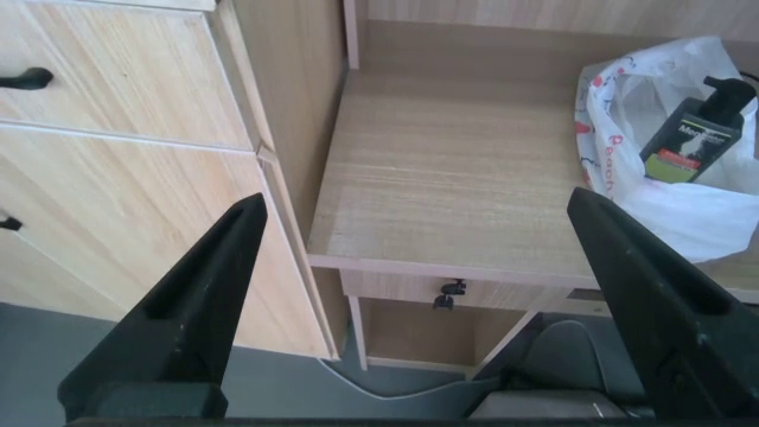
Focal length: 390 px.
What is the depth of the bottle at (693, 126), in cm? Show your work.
Real size ≈ 7.0 cm
Edges: (676, 109), (723, 154)
Apparent size = √((723 − 676)² + (154 − 109)²) = 65 px
Depth = focal length × real size / apparent size = 390 × 7.0 / 65 = 42.0 cm
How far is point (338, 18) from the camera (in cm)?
53.2
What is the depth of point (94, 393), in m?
0.066
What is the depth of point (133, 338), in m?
0.076
